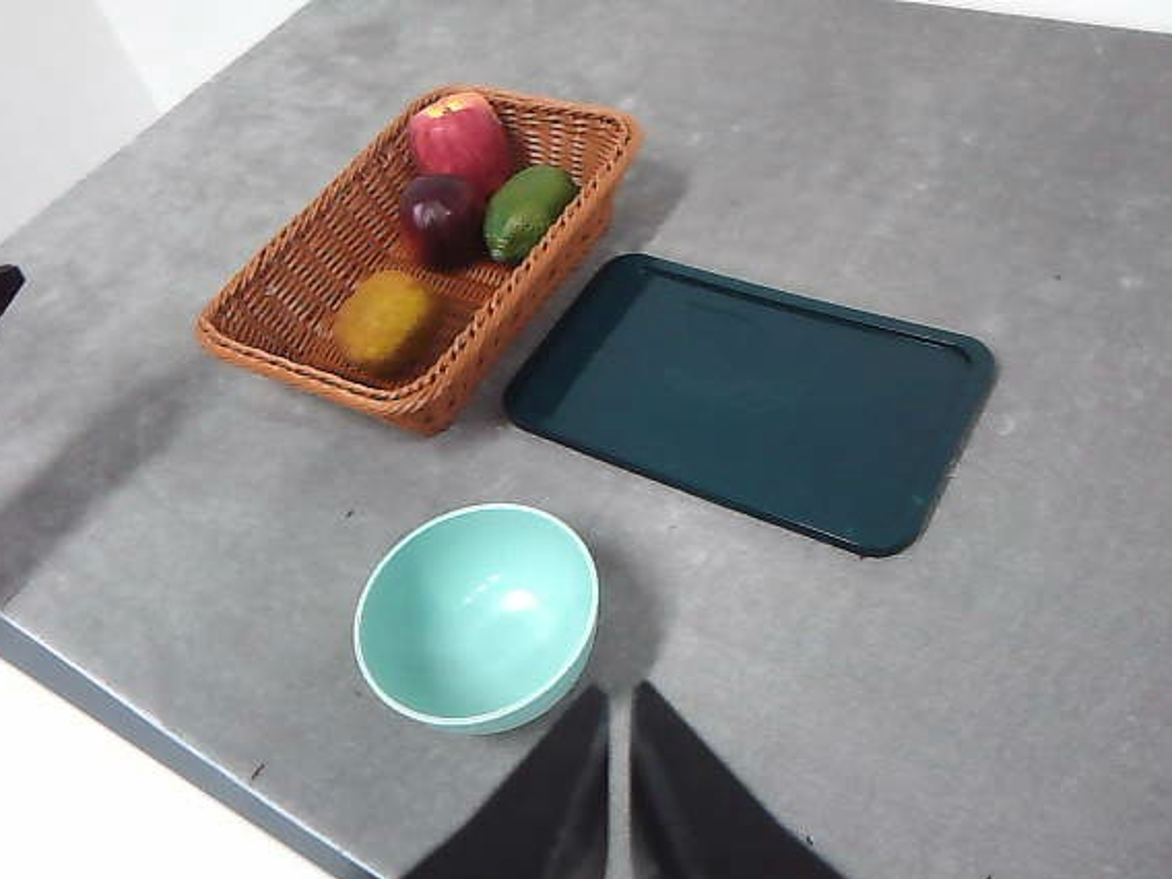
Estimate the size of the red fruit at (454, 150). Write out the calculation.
Actual size ≈ 6.7 cm
Opposite edges: (415, 163), (506, 135)
Size in the image = √((506 - 415)² + (163 - 135)²) = 95 px
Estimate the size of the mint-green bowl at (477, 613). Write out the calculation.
Actual size ≈ 11.7 cm
Opposite edges: (355, 617), (595, 617)
Size in the image = 595 - 355 = 240 px
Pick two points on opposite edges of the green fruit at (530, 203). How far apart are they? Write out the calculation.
Actual size ≈ 7.1 cm
Opposite edges: (487, 246), (562, 172)
Size in the image = √((562 - 487)² + (246 - 172)²) = 105 px
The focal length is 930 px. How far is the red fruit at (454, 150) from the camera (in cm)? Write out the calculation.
Depth = focal length × actual size / size in the image = 930 × 6.7 / 95 = 65.6 cm
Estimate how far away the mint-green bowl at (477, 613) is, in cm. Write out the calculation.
Depth = focal length × actual size / size in the image = 930 × 11.7 / 240 = 45.3 cm
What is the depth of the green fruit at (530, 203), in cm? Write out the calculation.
Depth = focal length × actual size / size in the image = 930 × 7.1 / 105 = 62.9 cm
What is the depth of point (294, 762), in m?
0.47
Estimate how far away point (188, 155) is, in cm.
82.7
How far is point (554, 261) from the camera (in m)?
0.61
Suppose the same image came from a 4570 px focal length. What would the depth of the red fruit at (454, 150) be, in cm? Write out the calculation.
Depth = focal length × actual size / size in the image = 4570 × 6.7 / 95 = 322.3 cm
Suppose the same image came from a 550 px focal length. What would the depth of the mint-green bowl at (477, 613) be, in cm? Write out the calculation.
Depth = focal length × actual size / size in the image = 550 × 11.7 / 240 = 26.8 cm
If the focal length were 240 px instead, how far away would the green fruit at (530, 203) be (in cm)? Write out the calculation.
Depth = focal length × actual size / size in the image = 240 × 7.1 / 105 = 16.2 cm
